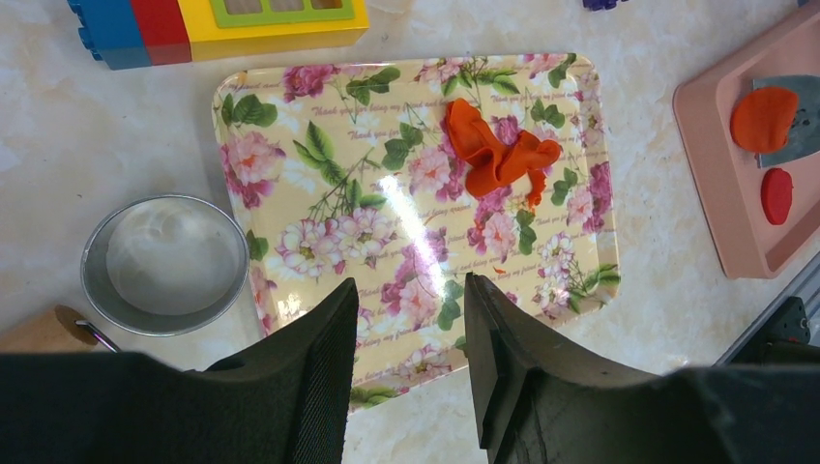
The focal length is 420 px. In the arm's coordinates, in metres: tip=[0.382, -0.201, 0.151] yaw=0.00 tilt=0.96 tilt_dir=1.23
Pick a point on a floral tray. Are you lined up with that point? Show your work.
Floral tray: pixel (320, 193)
Where the gripper would land if it went straight down: (330, 264)
Error right in the picture ≈ -0.007 m
Error up in the picture ≈ 0.044 m
Picture right, in the arm's axes = (cos(yaw), sin(yaw)) = (cos(0.00), sin(0.00)) = (1.000, 0.000)
Picture up, in the arm's axes = (-sin(yaw), cos(yaw)) = (0.000, 1.000)
Move = error right · picture right + error up · picture up = -0.007 · (1.000, 0.000) + 0.044 · (0.000, 1.000) = (-0.007, 0.044) m
Goal = tip + move = (0.382, -0.201) + (-0.007, 0.044) = (0.375, -0.157) m
Length of the move = √((-0.007)² + 0.044²) = 0.045 m
Lined up (within 0.02 m)? 0.045 ≥ 0.02, so no
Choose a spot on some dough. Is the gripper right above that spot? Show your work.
Dough: pixel (497, 156)
Where the gripper would land if it went straight down: (330, 264)
Error right in the picture ≈ 0.114 m
Error up in the picture ≈ 0.075 m
Picture right, in the arm's axes = (cos(yaw), sin(yaw)) = (cos(0.00), sin(0.00)) = (1.000, 0.000)
Picture up, in the arm's axes = (-sin(yaw), cos(yaw)) = (0.000, 1.000)
Move = error right · picture right + error up · picture up = 0.114 · (1.000, 0.000) + 0.075 · (0.000, 1.000) = (0.114, 0.075) m
Goal = tip + move = (0.382, -0.201) + (0.114, 0.075) = (0.496, -0.126) m
Length of the move = √(0.114² + 0.075²) = 0.136 m
Lined up (within 0.02 m)? 0.136 ≥ 0.02, so no
